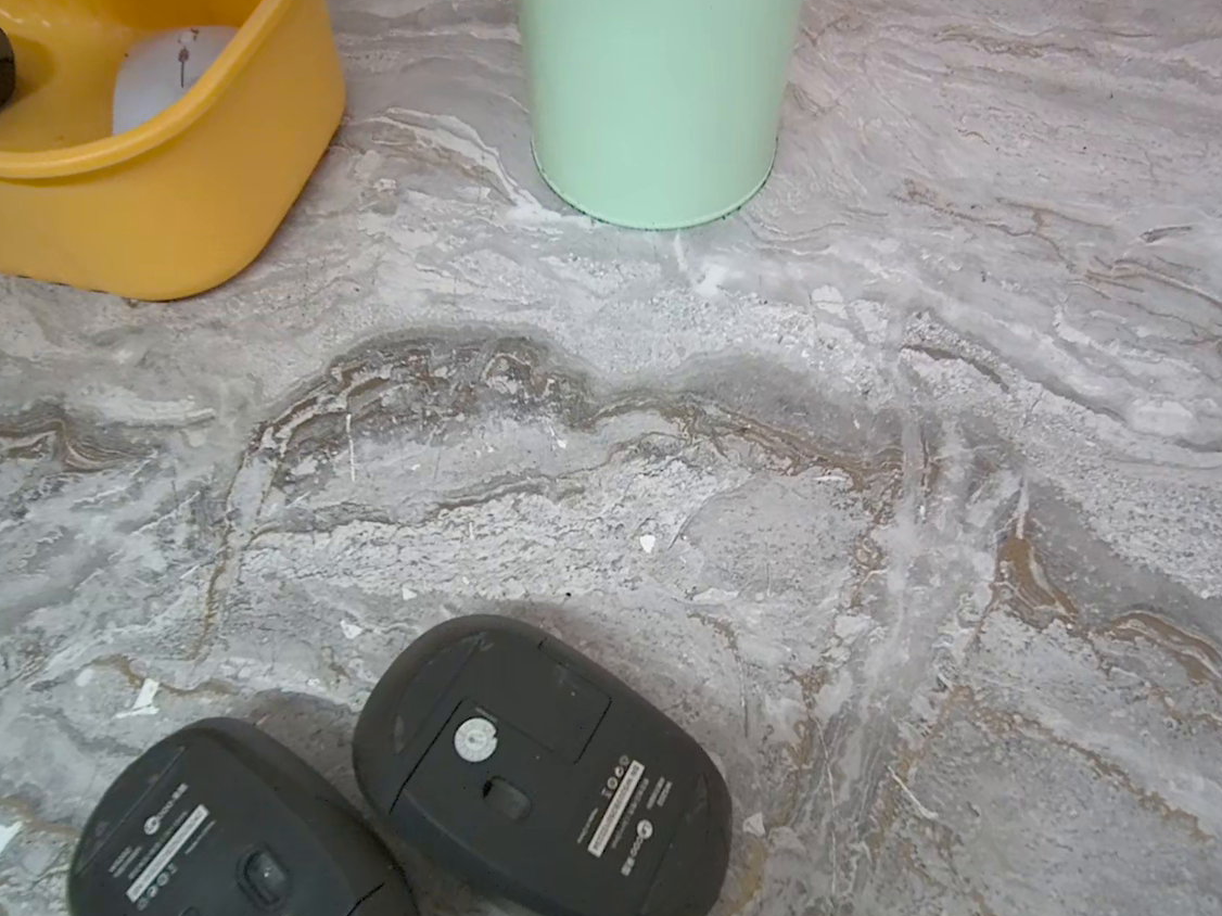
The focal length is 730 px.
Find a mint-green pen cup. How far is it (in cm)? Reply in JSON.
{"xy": [662, 11], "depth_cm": 23.7}
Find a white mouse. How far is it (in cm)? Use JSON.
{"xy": [169, 61], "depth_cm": 29.9}
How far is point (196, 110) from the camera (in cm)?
23.1
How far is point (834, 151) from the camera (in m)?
0.33
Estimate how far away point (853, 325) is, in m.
0.28
